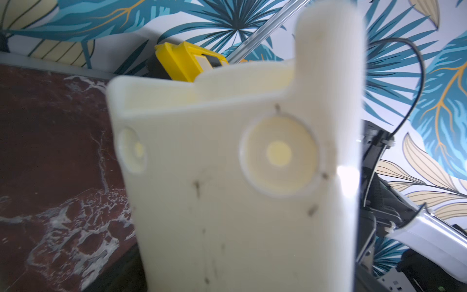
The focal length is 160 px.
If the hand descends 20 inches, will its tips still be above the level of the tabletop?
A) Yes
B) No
B
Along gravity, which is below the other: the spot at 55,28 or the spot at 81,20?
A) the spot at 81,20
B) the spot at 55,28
B
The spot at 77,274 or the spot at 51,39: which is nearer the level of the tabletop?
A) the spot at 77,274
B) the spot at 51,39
A
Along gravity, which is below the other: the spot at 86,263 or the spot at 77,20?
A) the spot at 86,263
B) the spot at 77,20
A
